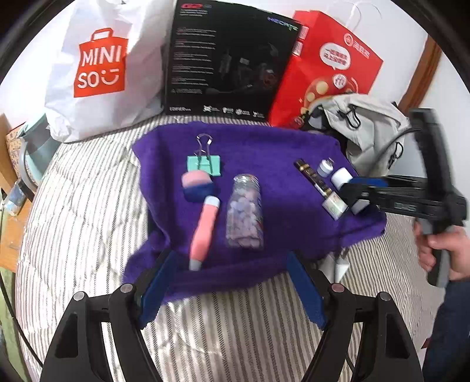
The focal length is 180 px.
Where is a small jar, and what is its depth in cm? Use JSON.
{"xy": [243, 232], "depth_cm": 16.8}
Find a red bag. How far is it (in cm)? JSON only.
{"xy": [330, 63], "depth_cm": 21.9}
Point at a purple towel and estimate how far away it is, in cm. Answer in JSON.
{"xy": [296, 222], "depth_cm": 22.1}
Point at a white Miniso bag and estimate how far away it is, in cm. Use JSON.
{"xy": [105, 83], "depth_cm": 15.9}
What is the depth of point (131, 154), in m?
0.238
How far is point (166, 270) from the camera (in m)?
0.095
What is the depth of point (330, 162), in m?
0.268
